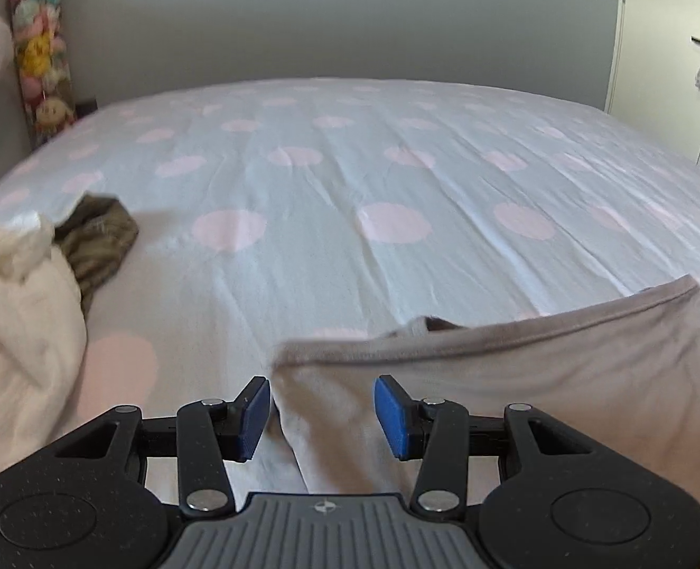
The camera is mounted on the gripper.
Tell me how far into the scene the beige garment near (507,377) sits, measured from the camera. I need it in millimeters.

228 mm

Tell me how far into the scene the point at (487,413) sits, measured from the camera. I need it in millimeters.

206 mm

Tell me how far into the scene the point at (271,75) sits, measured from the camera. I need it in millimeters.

1662 mm

